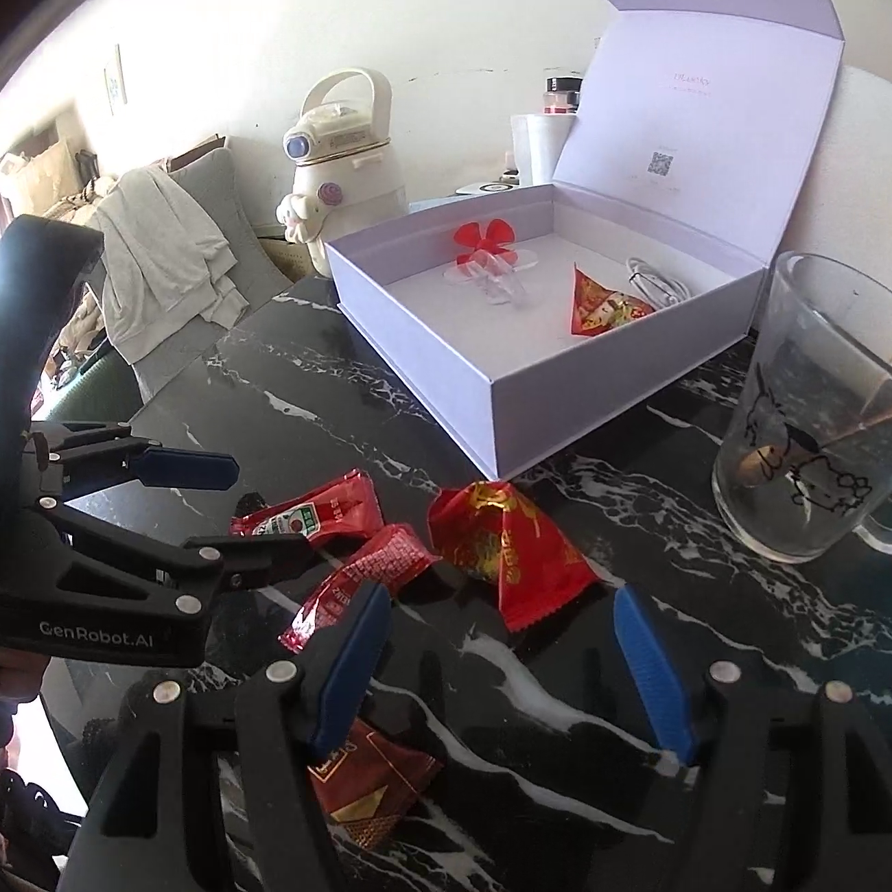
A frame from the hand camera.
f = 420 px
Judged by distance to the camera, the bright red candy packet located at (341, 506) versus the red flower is closer.
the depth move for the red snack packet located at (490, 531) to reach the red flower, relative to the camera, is farther
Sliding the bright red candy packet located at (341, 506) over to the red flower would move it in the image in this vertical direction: up.
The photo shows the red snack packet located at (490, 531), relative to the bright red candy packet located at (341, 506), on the right.
